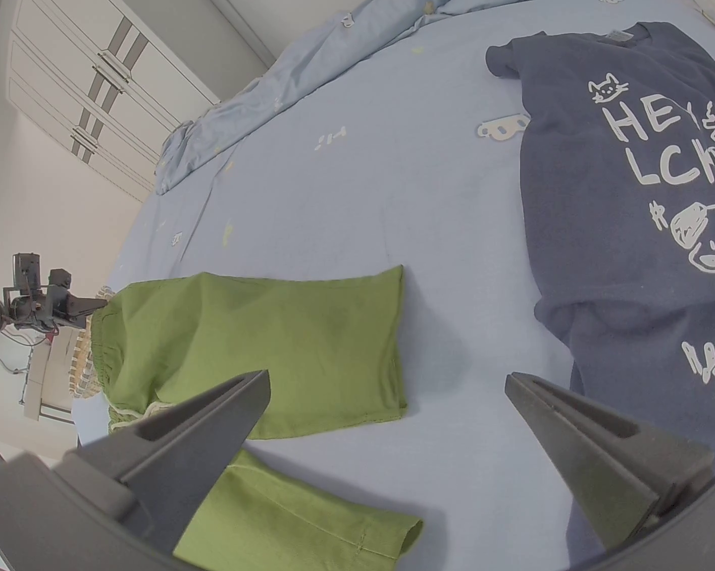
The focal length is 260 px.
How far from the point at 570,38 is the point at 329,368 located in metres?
0.34

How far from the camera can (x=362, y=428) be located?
0.16 meters

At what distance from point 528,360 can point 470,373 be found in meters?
0.03

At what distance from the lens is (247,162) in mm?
448

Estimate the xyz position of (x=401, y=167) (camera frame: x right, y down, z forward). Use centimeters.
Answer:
(4.0, -11.1, 22.9)

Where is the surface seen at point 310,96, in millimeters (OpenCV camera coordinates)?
(-104, -375, 445)

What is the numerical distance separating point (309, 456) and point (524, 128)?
12.07 inches

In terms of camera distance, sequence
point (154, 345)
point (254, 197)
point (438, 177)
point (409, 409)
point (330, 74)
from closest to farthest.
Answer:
point (409, 409), point (438, 177), point (154, 345), point (254, 197), point (330, 74)

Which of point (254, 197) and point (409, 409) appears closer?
point (409, 409)

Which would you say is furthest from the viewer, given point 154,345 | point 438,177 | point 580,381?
point 154,345

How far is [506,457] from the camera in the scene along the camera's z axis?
111 millimetres

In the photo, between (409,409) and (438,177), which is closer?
(409,409)

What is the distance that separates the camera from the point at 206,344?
0.700ft

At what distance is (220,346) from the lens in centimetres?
20.3

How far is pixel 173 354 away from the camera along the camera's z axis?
240 mm

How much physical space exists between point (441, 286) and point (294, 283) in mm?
127

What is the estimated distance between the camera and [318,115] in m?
0.38

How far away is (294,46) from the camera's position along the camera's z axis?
21.41 inches

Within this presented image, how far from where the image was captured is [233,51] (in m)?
0.99

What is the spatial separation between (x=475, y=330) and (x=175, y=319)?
0.878 ft

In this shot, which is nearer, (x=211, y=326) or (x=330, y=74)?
(x=211, y=326)

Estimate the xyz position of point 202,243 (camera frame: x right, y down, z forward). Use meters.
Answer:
(-0.257, -0.063, 0.399)

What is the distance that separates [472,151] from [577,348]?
175mm
